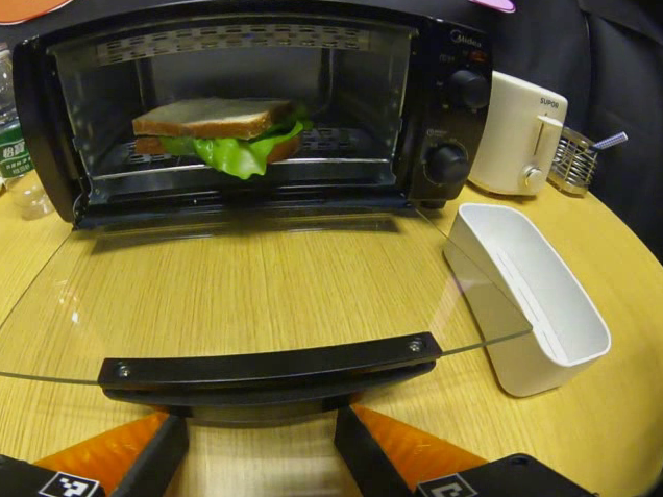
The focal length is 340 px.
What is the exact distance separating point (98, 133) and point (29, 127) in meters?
0.074

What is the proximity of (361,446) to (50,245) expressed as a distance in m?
0.285

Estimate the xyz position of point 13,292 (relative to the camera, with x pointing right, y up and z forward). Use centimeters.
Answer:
(-23.6, -3.3, 16.2)

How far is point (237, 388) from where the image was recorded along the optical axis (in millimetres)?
110

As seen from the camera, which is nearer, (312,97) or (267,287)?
(267,287)

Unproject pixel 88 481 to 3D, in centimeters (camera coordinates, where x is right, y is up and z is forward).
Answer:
(-6.4, -7.4, 5.1)

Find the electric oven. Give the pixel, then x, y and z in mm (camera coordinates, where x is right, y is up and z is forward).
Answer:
[252, 102], at (-57, 134, 239)

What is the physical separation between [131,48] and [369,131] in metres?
0.225

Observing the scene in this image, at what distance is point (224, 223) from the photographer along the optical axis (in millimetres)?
246

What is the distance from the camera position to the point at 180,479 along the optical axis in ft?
0.328

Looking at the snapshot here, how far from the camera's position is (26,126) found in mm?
138

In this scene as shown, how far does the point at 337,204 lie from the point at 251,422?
173 mm

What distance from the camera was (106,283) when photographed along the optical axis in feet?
0.608

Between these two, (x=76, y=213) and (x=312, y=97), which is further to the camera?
(x=312, y=97)

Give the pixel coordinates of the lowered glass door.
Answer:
[240,289]

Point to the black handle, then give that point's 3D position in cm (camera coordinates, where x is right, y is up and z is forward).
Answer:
(269,371), at (-2.1, -4.9, 10.9)

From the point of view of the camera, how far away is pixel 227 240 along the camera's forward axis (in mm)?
231

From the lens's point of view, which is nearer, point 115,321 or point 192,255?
point 115,321

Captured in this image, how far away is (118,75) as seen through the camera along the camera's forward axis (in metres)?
0.235

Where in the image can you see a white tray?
(529, 301)

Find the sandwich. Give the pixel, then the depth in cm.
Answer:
(221,131), 19.8 cm

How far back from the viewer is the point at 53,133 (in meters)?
0.153
